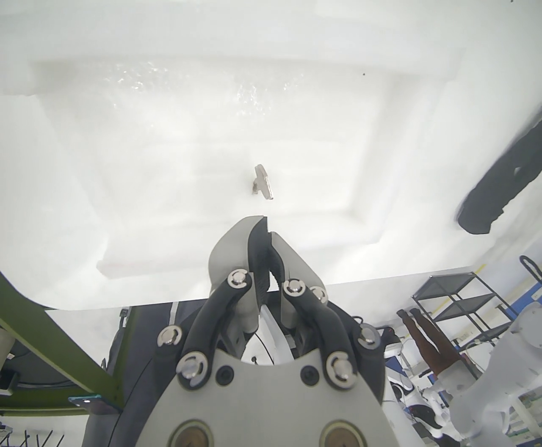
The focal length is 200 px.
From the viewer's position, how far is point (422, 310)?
244.5cm

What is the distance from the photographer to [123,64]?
11.2 centimetres

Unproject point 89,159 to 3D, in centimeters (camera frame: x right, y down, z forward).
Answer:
(-12.4, -5.0, 13.4)

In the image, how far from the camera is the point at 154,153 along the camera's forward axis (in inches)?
5.59

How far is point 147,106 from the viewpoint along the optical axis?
0.414 feet

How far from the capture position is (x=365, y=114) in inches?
6.25

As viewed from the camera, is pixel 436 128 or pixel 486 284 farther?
pixel 486 284

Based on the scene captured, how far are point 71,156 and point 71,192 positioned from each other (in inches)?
1.10

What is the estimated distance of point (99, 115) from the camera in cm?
12.3

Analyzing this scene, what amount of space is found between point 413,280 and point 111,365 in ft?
8.057

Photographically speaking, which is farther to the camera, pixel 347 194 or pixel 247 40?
pixel 347 194

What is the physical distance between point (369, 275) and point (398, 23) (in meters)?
0.316

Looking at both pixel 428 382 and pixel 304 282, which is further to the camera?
pixel 428 382

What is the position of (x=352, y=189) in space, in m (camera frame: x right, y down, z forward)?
(0.083, -0.041, 0.197)

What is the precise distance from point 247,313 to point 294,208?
125 millimetres

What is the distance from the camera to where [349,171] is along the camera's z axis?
0.607ft

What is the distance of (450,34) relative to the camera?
0.457 feet
